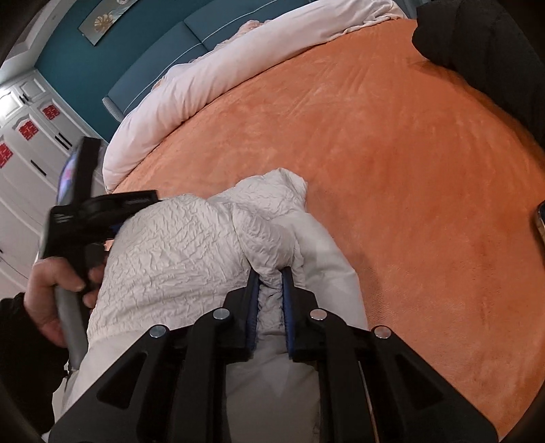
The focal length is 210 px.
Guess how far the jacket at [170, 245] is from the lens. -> about 13 cm
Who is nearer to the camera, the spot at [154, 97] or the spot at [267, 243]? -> the spot at [267, 243]
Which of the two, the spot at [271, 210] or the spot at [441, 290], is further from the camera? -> the spot at [271, 210]
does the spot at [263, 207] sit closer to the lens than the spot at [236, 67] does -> yes
